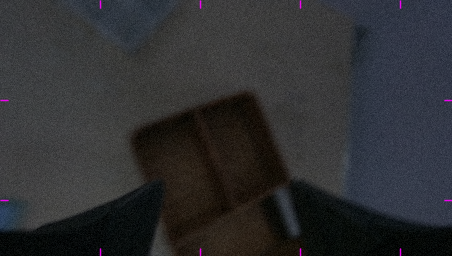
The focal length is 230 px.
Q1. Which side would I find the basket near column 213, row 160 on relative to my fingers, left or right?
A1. left

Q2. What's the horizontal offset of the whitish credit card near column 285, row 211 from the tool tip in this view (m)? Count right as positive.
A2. 0.09

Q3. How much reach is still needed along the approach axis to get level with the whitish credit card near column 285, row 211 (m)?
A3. 0.10

